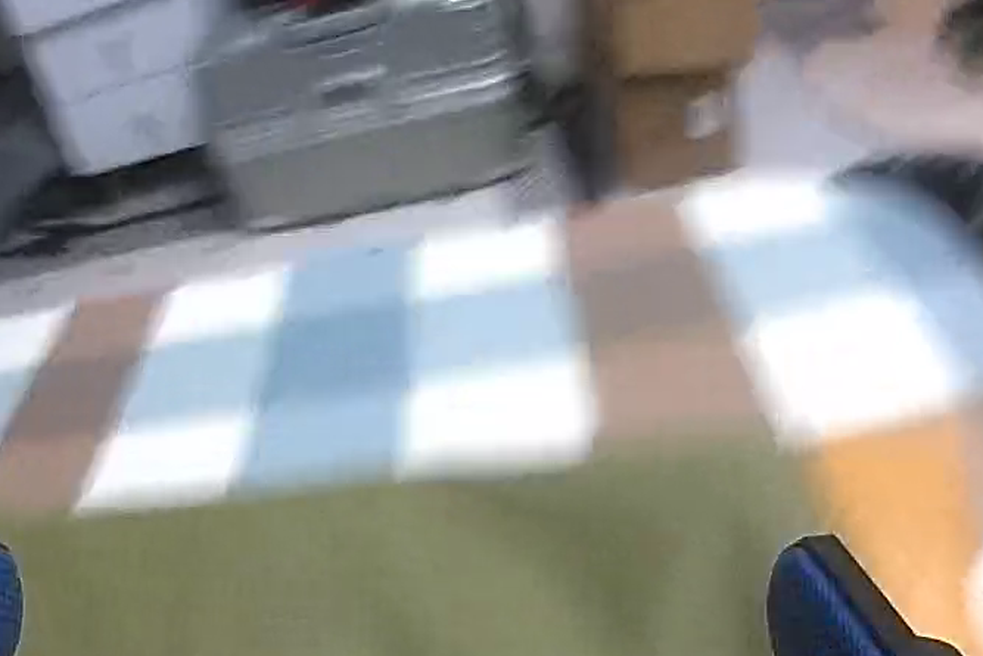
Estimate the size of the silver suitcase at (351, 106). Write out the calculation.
True size ≈ 44.7 cm
Edges: (209, 133), (522, 74)
Size in the image = sqrt((522 - 209)^2 + (133 - 74)^2) = 319 px
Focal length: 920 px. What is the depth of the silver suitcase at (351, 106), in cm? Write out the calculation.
Depth = focal length * true size / size in the image = 920 * 44.7 / 319 = 128.9 cm
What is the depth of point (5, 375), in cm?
38.0
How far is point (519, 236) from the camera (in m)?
0.377
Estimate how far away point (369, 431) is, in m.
0.295
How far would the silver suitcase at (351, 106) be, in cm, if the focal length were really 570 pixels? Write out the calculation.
Depth = focal length * true size / size in the image = 570 * 44.7 / 319 = 79.9 cm
